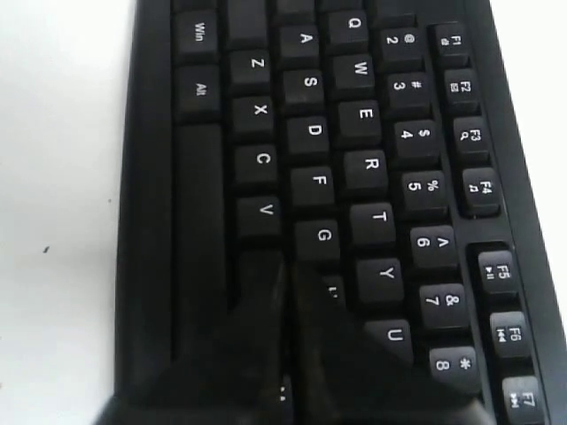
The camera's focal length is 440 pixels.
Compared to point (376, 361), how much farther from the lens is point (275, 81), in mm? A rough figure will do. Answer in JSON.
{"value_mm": 94}
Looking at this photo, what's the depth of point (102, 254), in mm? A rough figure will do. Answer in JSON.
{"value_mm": 163}
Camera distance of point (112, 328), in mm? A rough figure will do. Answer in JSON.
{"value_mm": 156}
